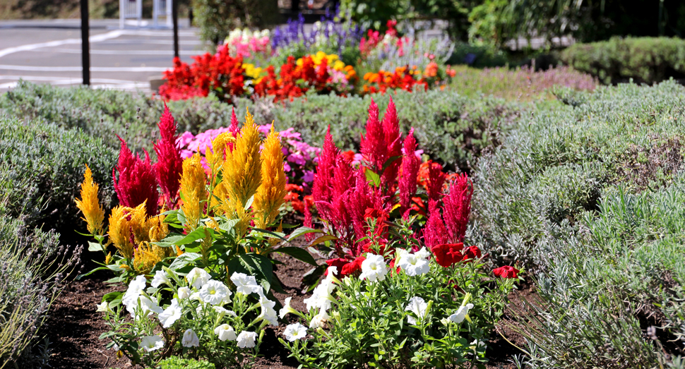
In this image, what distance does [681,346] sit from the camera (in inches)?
87.3

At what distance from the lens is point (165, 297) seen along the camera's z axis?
9.78 feet

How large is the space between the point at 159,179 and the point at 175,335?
820mm

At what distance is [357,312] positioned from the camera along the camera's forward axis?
7.68ft

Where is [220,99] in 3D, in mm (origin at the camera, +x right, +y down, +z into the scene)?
(-1577, -1097, 6812)

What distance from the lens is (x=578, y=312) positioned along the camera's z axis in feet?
7.21

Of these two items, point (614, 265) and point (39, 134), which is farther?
point (39, 134)

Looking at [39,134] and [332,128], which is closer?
[39,134]

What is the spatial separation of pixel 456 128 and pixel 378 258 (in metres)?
2.78

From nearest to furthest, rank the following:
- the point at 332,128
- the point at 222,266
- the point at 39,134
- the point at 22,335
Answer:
1. the point at 22,335
2. the point at 222,266
3. the point at 39,134
4. the point at 332,128

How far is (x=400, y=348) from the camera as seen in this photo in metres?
2.34

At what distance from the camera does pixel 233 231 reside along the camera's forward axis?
8.40 ft

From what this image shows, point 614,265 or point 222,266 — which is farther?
point 222,266

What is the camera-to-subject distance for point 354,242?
9.44ft

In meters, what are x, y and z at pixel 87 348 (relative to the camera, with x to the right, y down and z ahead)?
(-1.25, 0.80, 2.59)

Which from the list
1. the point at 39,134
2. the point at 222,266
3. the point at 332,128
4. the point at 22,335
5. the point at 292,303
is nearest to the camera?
the point at 22,335

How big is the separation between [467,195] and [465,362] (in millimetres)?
831

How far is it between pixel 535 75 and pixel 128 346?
25.6 ft

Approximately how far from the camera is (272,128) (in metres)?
2.61

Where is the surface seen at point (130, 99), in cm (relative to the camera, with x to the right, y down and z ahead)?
(-219, -87, 543)

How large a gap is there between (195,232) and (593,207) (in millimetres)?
2175

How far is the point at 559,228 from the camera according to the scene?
282cm

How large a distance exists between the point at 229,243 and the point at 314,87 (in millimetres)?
4451
